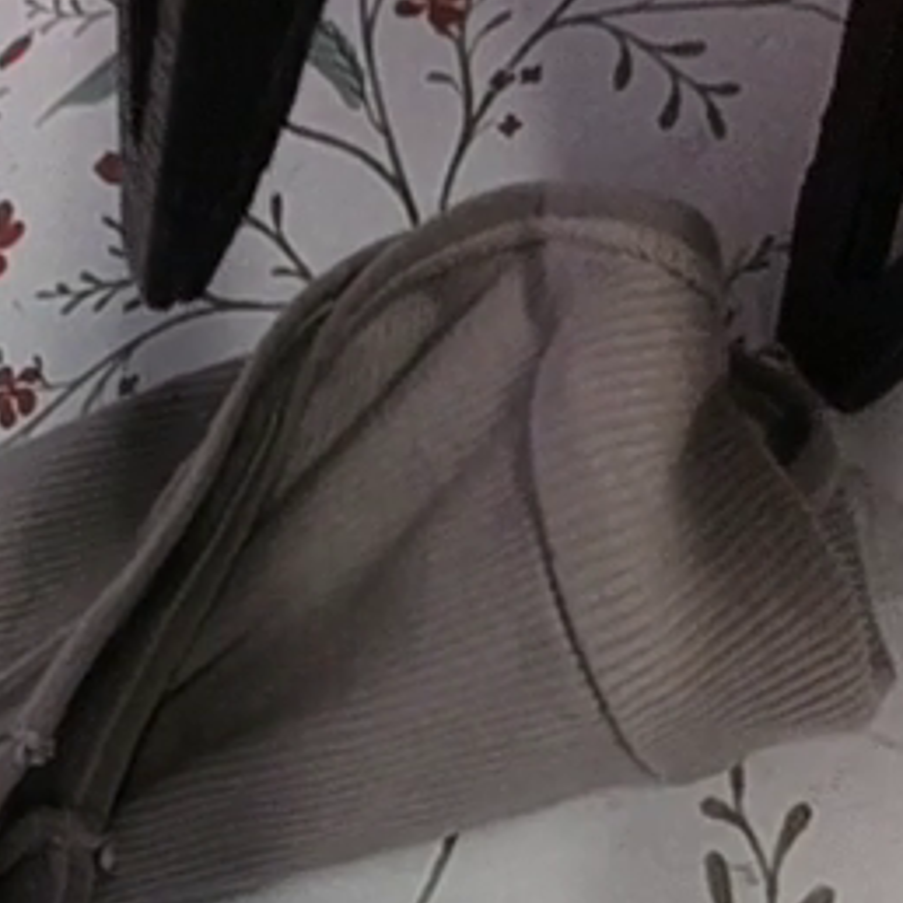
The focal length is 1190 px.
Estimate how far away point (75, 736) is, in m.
0.158
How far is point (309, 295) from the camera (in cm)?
15.3
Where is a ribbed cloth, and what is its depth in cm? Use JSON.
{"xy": [456, 561], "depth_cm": 13.7}
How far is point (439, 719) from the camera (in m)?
0.139
